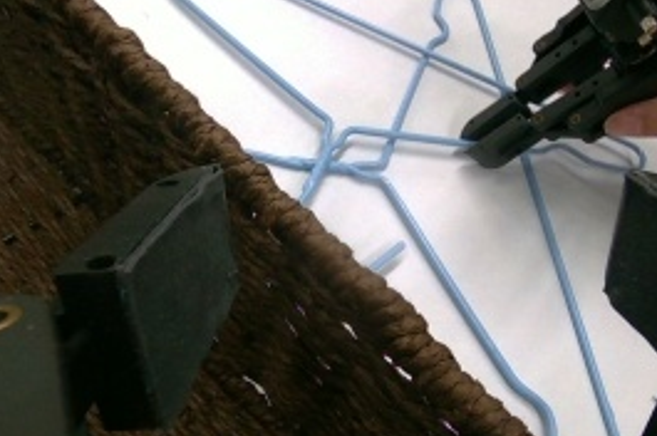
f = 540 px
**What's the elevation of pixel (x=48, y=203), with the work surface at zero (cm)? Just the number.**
0.0

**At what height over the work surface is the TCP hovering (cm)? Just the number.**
13.7

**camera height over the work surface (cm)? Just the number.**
22.0

